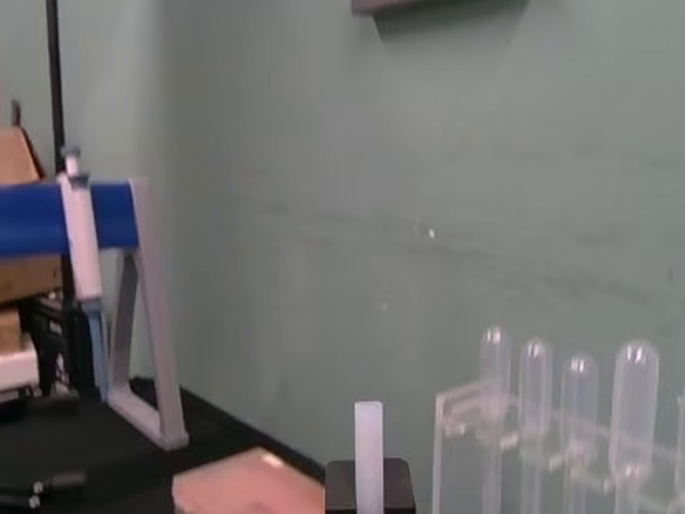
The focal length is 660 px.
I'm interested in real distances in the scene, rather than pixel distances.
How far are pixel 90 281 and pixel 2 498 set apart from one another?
27.4cm

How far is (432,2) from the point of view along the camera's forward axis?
31.36 inches

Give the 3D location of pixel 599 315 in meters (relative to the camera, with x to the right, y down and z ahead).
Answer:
(0.270, 0.062, 0.692)

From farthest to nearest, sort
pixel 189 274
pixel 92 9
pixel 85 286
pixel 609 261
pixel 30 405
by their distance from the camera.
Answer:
pixel 92 9 → pixel 189 274 → pixel 609 261 → pixel 85 286 → pixel 30 405

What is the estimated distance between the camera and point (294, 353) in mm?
1116

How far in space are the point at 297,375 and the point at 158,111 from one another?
2.199 feet

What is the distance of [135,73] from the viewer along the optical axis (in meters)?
1.46

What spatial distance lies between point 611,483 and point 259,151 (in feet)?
3.11

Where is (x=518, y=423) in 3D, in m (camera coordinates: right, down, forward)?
(0.078, 0.074, 0.291)

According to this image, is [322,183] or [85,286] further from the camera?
[322,183]

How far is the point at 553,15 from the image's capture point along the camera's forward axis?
69.0cm

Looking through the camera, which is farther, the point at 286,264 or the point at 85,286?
the point at 286,264

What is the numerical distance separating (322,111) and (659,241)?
53.0 cm

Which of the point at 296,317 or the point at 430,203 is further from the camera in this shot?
the point at 296,317

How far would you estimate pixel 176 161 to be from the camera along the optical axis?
135.8cm

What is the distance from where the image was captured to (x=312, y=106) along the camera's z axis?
100.6 centimetres

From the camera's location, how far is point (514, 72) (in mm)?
733

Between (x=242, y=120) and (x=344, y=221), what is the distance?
1.033 ft

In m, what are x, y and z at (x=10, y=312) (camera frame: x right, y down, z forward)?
(-0.890, 0.149, 1.725)

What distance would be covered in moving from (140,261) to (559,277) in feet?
1.48

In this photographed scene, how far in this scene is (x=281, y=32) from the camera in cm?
104.1

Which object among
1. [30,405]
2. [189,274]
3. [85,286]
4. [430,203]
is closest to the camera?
[30,405]

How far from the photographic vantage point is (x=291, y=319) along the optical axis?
1.11 m
